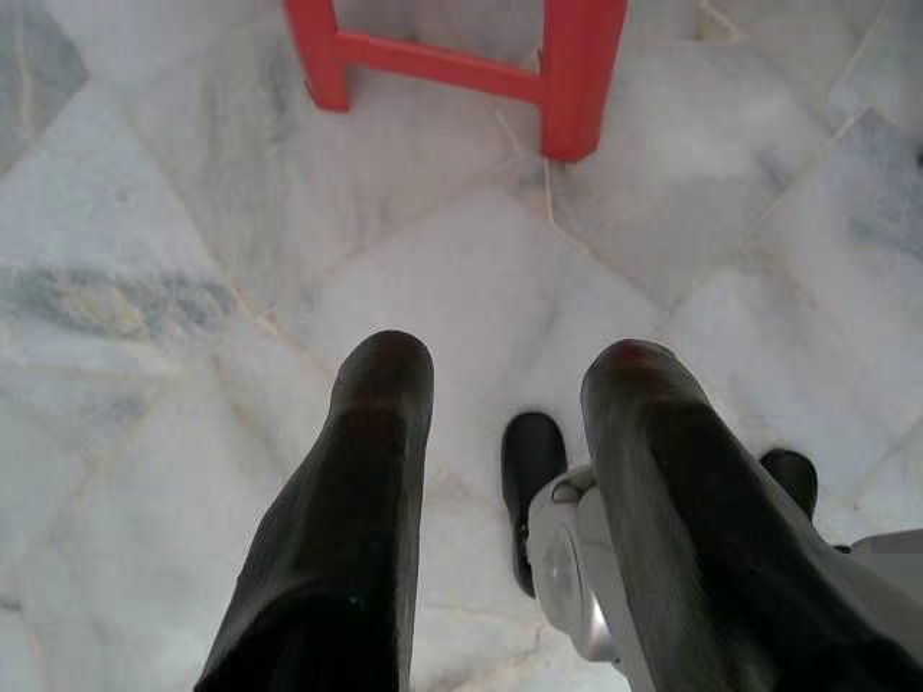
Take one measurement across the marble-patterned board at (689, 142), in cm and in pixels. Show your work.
Actual span ~ 30.5 cm
Opposite edges: (601, 260), (758, 53)
Span in pixels = sqrt((758 - 601)**2 + (260 - 53)**2) = 260 px
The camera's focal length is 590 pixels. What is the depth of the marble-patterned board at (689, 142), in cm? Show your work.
Distance from the camera = focal length * actual span / span in pixels = 590 * 30.5 / 260 = 69.2 cm
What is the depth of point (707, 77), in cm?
67.3
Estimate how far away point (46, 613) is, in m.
0.666
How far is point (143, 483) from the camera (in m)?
0.669
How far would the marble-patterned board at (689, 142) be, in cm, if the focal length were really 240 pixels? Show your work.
Distance from the camera = focal length * actual span / span in pixels = 240 * 30.5 / 260 = 28.2 cm
